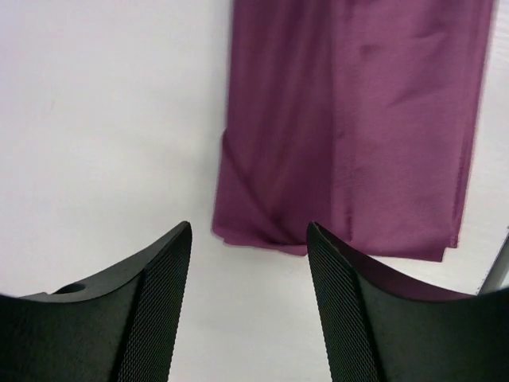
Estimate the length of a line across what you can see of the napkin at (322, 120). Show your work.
True span: about 16.3 cm
Opposite edges: (227, 111), (473, 135)
Apparent span = sqrt((473 - 227)^2 + (135 - 111)^2) = 247 px
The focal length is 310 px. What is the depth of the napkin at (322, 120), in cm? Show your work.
Depth = focal length * true span / apparent span = 310 * 16.3 / 247 = 20.5 cm
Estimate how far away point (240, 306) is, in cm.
25.4
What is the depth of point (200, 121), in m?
0.233
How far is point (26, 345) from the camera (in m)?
0.047
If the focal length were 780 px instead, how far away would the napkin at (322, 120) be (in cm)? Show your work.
Depth = focal length * true span / apparent span = 780 * 16.3 / 247 = 51.5 cm
